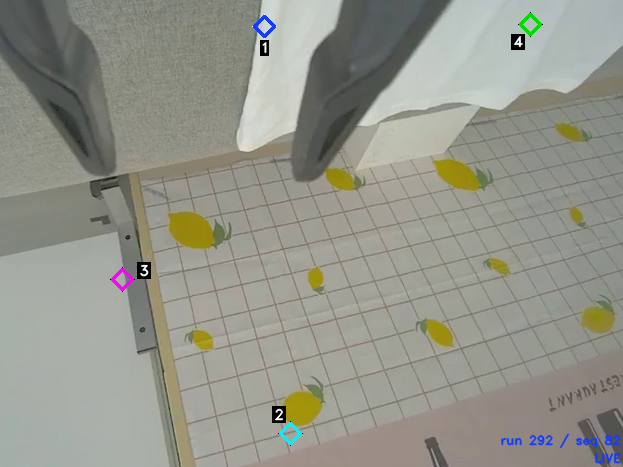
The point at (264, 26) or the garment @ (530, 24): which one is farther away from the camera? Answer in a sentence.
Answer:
Comparing how far the point at (264, 26) and the garment @ (530, 24) are from the camera, the farther is the garment @ (530, 24).
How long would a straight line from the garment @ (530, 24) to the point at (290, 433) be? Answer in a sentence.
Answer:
The vector from the garment @ (530, 24) to the point at (290, 433) has a length of 63.8 centimeters.
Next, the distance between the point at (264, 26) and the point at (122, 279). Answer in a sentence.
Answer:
The real-world distance between the point at (264, 26) and the point at (122, 279) is approximately 83.4 centimeters.
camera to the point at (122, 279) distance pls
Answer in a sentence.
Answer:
The z-distance from the camera to the point at (122, 279) is 95.6 centimeters.
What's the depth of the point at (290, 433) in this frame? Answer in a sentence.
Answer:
The point at (290, 433) sits 73.5 centimeters from the camera.
